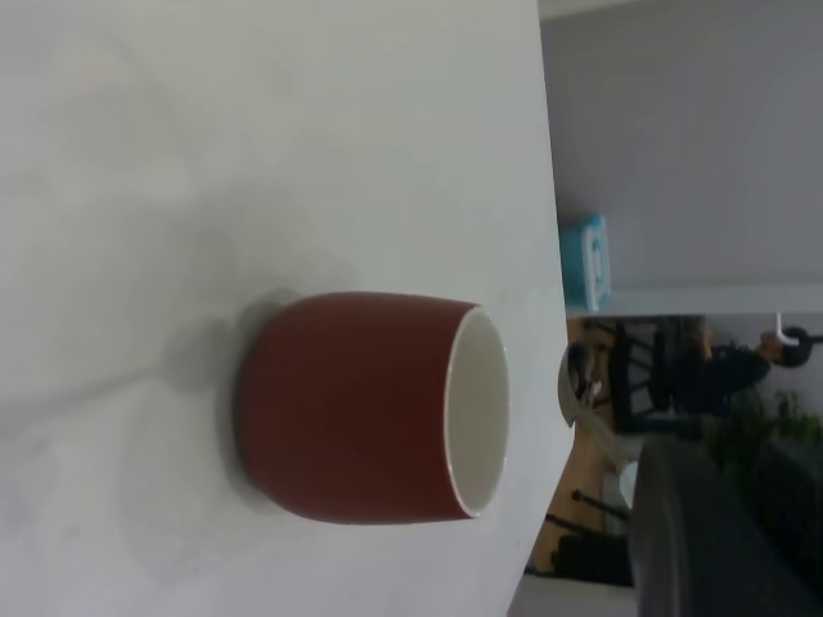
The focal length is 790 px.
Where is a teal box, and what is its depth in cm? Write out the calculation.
Position in the image: (585, 261)
Opposite edges: (581, 214), (588, 313)
Size in pixels = sqrt((588 - 581)^2 + (313 - 214)^2) = 99 px
Actual size ≈ 18.8 cm
Distance from the camera = focal length * actual size / size in pixels = 790 * 18.8 / 99 = 150.0 cm
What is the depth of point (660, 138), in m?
1.35
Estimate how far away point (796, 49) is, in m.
1.19
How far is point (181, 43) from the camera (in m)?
0.28
